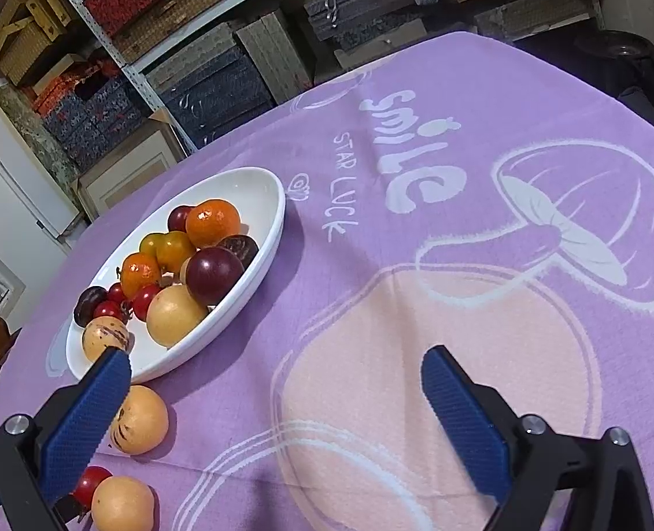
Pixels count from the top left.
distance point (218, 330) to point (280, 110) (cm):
49.5
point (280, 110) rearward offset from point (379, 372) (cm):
41.9
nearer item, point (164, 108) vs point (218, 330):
point (218, 330)
